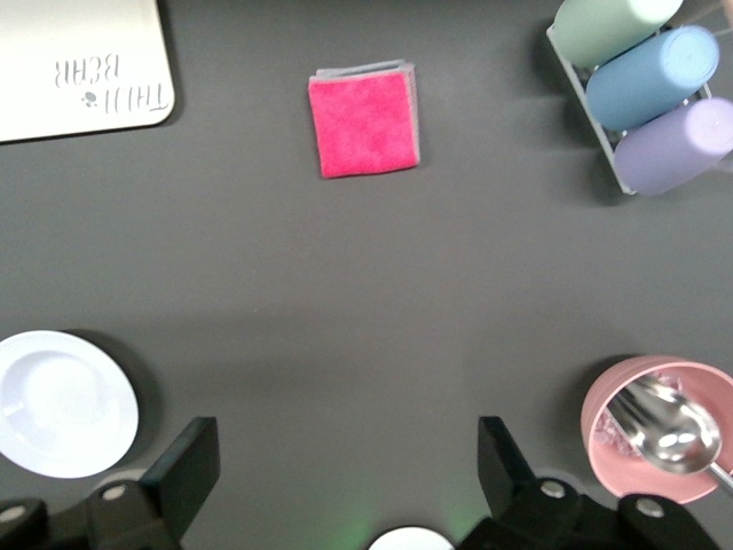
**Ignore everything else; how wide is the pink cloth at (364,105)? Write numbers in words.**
One hundred nineteen millimetres

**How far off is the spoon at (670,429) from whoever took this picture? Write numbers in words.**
Five hundred forty-four millimetres

